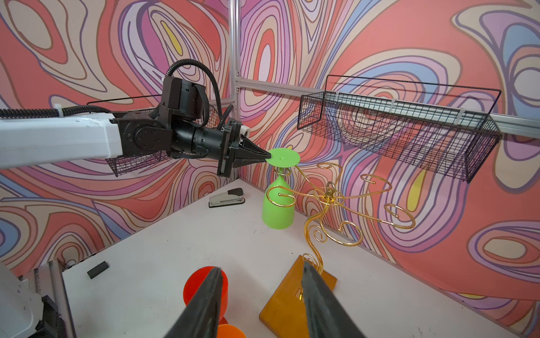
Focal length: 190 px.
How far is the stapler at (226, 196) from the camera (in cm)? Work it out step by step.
Physical size ≈ 13.9 cm
Edges: (209, 199), (242, 195)
Size in the image = √((242 − 209)² + (199 − 195)²) = 33 px
Distance from the camera = focal length × physical size ÷ size in the image = 190 × 13.9 ÷ 33 = 80.0 cm
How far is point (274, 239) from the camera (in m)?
0.68
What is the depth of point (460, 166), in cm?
47.5
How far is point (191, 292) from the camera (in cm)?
37.8
